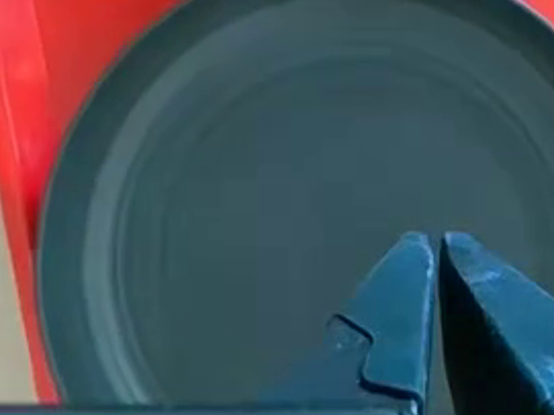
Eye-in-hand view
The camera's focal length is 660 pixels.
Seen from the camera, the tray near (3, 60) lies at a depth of 317 millimeters.
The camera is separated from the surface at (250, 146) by 323 millimeters.
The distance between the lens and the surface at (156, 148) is 323 millimeters.
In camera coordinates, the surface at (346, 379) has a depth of 63 millimeters.
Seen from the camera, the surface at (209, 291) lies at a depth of 315 millimeters.
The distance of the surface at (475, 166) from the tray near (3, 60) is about 222 millimeters.
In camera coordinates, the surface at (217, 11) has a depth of 323 millimeters.
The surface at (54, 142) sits 326 millimeters from the camera.
